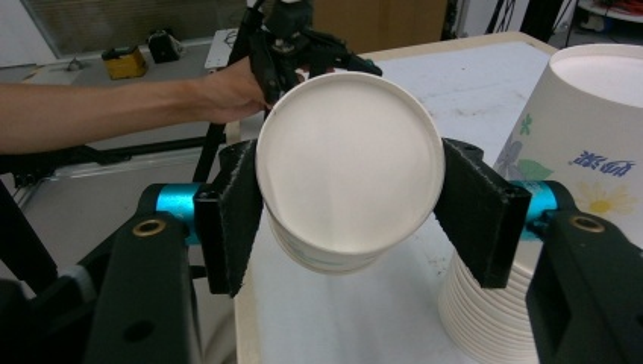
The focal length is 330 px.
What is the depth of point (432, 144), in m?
0.099
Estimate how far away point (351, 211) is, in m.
0.096
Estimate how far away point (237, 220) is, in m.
0.082
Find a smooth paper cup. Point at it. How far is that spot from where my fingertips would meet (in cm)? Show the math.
Where the fingertips would meet: at (347, 200), depth ≈ 11.2 cm
Smooth paper cup: at (351, 153), depth ≈ 9.9 cm
Ahead = object depth - fingertip depth = 9.9 - 11.2 = -1.3 cm
Right of the fingertips ≈ 0.0 cm
Down from the fingertips ≈ -1.5 cm
Straight-line distance = √(ahead² + right² + down²) = √((-1.3)² + 0.0² + (-1.5)²) = 2.0 cm
